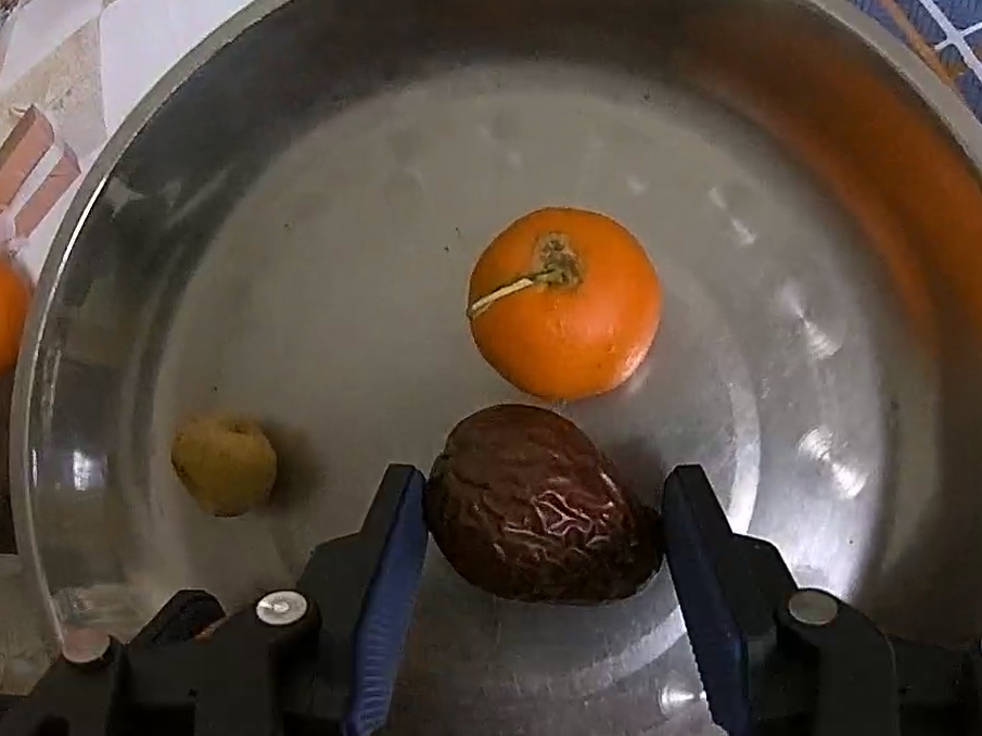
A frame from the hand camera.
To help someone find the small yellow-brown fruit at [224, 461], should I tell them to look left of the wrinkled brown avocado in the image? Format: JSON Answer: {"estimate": "yes"}
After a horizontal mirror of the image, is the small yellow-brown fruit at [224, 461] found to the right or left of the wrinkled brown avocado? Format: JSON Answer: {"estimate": "right"}
